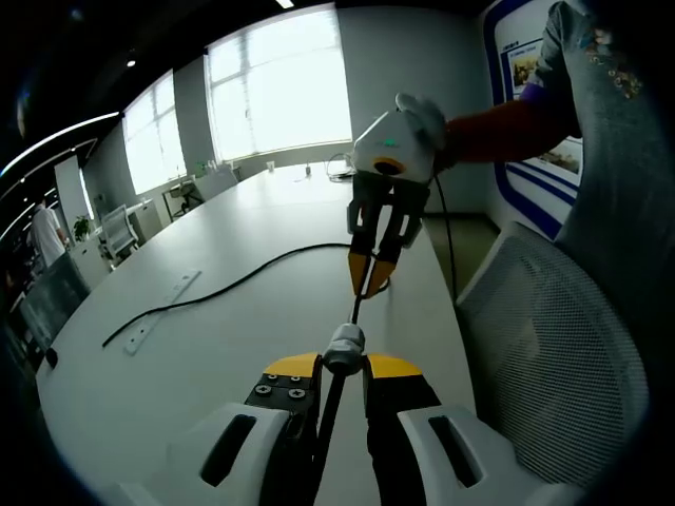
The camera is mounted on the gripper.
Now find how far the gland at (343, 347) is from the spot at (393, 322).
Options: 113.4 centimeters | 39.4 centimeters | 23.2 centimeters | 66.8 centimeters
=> 23.2 centimeters
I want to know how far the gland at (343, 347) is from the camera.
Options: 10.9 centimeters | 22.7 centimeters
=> 10.9 centimeters
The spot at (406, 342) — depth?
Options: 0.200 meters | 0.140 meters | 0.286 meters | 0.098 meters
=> 0.286 meters
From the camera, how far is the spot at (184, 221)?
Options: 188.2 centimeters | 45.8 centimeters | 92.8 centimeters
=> 92.8 centimeters
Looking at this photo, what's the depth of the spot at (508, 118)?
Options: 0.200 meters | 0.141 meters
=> 0.200 meters
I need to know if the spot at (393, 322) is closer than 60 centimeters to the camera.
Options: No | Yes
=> Yes
